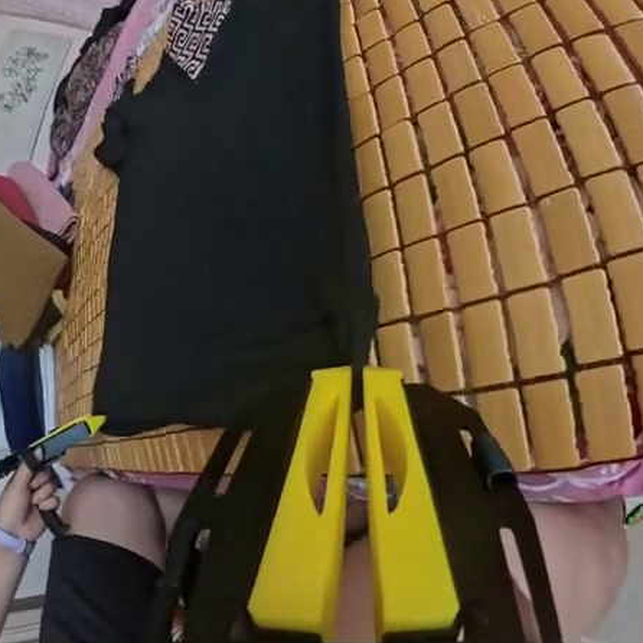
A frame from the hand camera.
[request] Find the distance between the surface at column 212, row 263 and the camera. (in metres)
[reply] The surface at column 212, row 263 sits about 0.317 m away.
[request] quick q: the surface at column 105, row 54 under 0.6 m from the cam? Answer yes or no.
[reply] no
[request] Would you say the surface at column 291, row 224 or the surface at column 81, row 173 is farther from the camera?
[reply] Looks like the surface at column 81, row 173.
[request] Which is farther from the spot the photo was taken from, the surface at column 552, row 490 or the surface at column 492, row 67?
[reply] That would be the surface at column 492, row 67.
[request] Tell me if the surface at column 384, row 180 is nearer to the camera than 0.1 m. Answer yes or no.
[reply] no
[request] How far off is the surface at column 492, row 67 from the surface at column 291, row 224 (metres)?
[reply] roughly 0.154 m
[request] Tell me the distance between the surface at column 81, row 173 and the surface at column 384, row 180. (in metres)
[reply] Estimated: 0.951 m.
